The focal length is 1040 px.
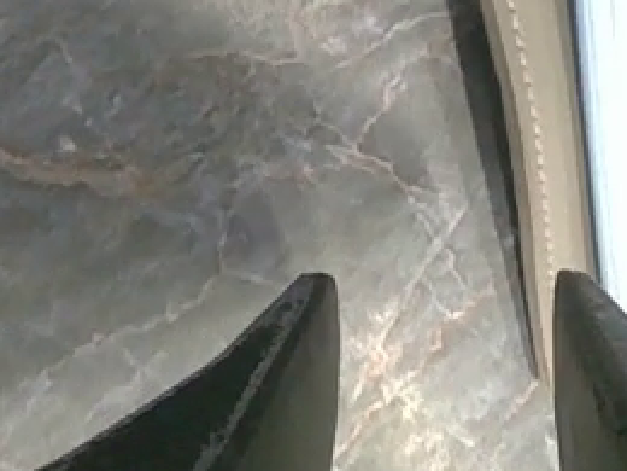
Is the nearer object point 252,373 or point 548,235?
point 252,373

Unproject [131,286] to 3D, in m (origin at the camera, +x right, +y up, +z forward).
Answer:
(-0.024, -0.007, 0.149)

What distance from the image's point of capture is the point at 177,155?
0.143 metres

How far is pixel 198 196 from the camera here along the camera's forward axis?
0.147 meters

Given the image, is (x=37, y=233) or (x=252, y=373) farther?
(x=37, y=233)

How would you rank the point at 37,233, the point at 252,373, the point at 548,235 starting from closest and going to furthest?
the point at 252,373 < the point at 37,233 < the point at 548,235

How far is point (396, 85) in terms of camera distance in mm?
152

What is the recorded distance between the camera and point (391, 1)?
0.145 m

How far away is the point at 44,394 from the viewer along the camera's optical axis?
15.0 cm

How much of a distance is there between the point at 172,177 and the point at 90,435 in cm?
4.0

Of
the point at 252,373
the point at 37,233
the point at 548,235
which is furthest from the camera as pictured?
the point at 548,235

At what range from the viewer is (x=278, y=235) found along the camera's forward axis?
15.5 centimetres

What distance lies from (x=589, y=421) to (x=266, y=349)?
35 mm

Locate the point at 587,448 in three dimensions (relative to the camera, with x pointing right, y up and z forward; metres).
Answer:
(0.028, -0.022, 0.107)

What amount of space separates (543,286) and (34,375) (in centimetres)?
8.2

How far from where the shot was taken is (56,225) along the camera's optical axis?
14.0cm

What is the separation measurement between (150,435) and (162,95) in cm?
5.7

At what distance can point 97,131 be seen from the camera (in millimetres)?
137

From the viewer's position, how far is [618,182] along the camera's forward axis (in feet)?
0.535

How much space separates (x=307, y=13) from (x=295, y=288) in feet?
0.121

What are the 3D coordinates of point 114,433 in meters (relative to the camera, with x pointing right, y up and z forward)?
(-0.017, -0.017, 0.095)

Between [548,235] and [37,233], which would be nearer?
[37,233]

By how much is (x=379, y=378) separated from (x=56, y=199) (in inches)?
2.50
